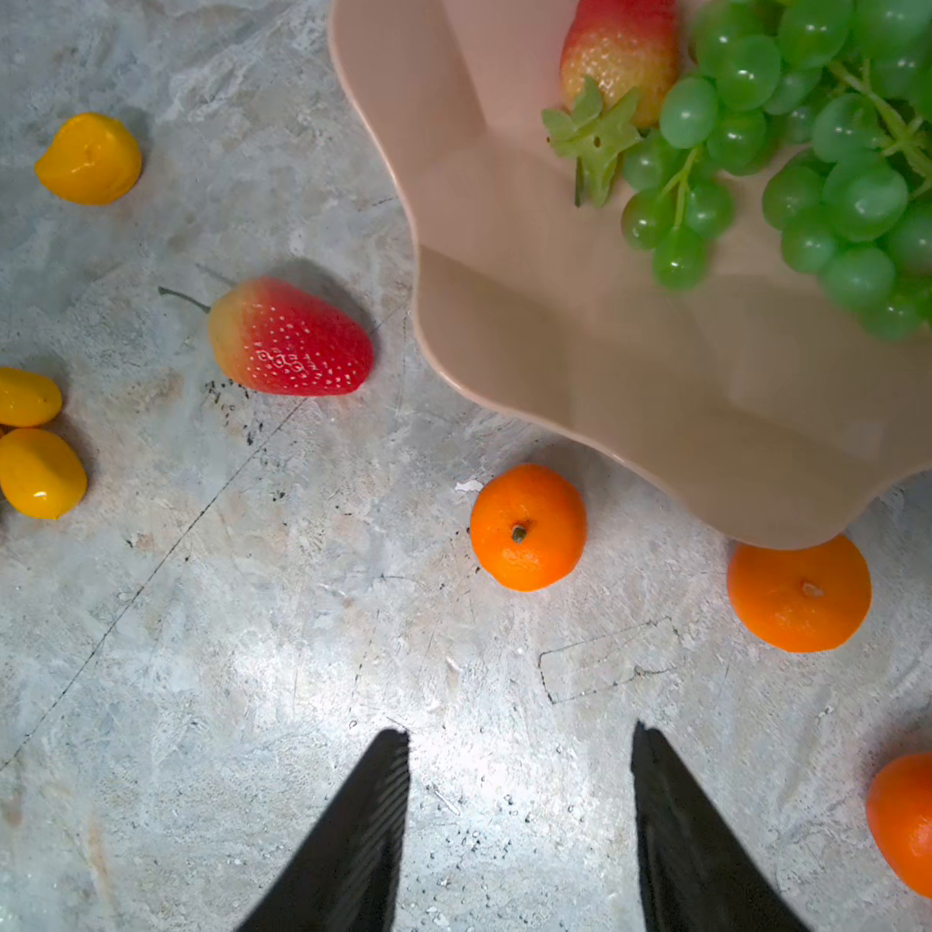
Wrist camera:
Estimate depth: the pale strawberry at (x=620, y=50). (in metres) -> 0.17 metres
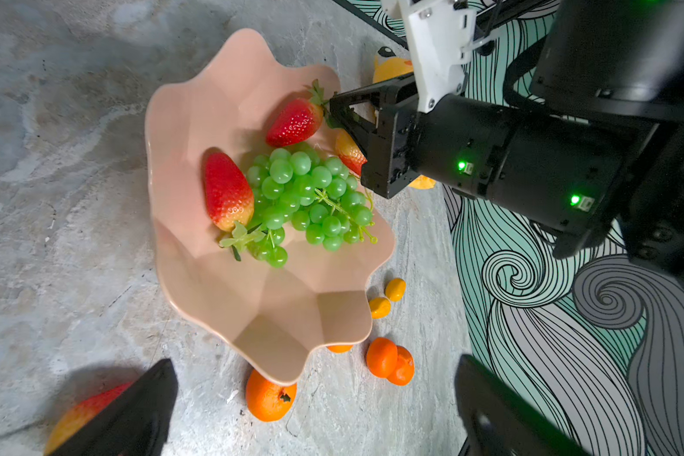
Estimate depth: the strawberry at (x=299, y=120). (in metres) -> 0.26 metres
